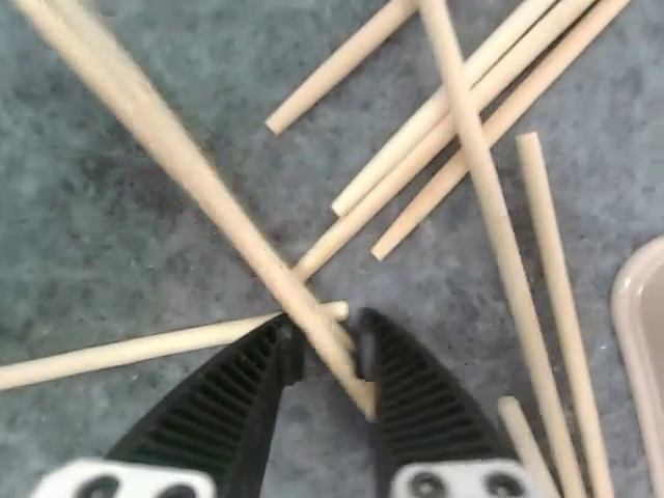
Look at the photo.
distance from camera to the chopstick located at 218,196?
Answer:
4.2 inches.
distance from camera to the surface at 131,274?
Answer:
4.5 inches.
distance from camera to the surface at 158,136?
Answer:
4.0 inches.
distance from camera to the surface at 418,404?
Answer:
3.7 inches.
